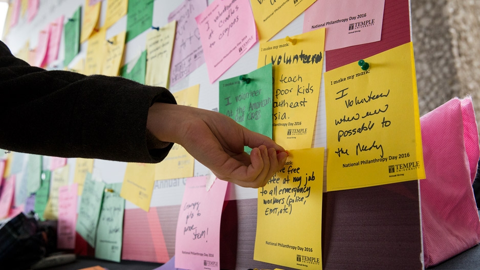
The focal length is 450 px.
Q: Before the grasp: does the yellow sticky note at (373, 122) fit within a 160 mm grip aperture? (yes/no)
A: Yes
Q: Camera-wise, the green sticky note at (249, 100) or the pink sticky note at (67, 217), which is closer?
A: It looks like the green sticky note is nearer.
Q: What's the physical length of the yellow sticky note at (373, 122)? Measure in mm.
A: Roughly 138 mm.
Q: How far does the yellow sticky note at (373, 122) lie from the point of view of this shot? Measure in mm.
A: Looks like 461 mm.
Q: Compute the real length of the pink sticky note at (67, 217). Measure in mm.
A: Looks like 141 mm.
